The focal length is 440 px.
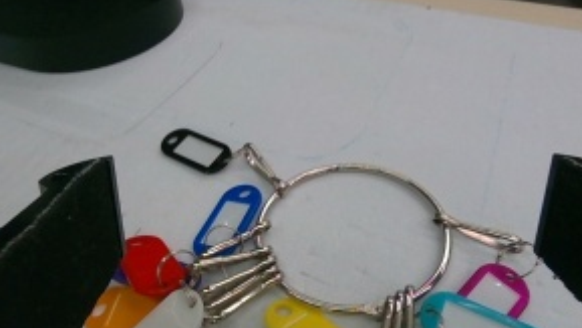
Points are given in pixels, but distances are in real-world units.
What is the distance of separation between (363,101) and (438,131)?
1.98 inches

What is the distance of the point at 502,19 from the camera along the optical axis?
34.1 cm

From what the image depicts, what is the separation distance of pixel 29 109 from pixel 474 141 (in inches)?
11.24

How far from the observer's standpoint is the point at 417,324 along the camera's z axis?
0.564ft

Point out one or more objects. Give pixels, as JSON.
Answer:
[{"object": "key ring", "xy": [357, 240]}]

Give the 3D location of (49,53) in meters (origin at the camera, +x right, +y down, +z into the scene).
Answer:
(-0.174, -0.080, 0.308)

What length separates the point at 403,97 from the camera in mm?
279

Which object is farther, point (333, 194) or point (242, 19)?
point (242, 19)

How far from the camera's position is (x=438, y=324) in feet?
0.543

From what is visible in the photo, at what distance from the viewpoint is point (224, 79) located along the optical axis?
0.304 m

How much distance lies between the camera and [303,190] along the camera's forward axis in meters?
0.228

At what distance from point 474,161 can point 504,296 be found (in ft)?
0.259

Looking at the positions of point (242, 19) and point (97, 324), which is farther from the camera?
point (242, 19)

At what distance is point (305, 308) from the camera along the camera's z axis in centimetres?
17.8

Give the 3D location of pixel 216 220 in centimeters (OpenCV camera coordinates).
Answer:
(-3.7, 2.8, 21.6)

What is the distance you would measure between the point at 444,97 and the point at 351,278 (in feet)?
0.471

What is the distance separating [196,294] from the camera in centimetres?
16.7

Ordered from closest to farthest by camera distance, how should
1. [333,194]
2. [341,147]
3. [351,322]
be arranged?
1. [351,322]
2. [333,194]
3. [341,147]
